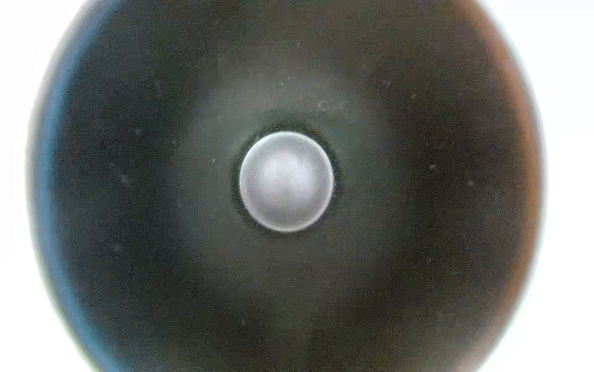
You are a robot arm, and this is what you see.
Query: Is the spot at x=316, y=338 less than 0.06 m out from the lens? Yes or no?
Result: No.
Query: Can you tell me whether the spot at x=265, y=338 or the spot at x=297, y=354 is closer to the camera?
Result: The spot at x=297, y=354.
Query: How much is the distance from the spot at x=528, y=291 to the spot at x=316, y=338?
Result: 0.078 m.
